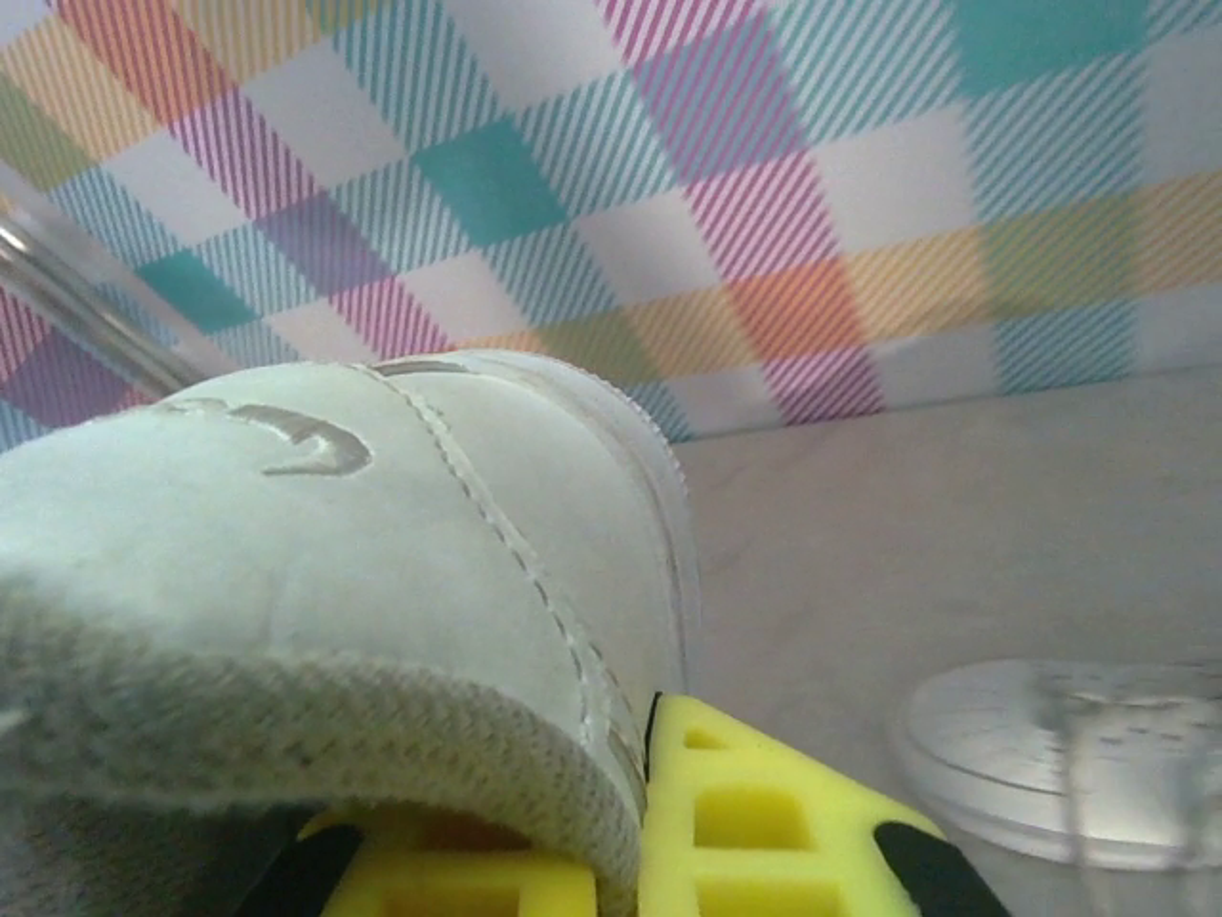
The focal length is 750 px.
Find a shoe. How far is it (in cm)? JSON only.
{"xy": [1066, 763], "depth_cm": 38.1}
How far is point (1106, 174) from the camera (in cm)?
44.3
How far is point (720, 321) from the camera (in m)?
0.600
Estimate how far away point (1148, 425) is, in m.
0.526
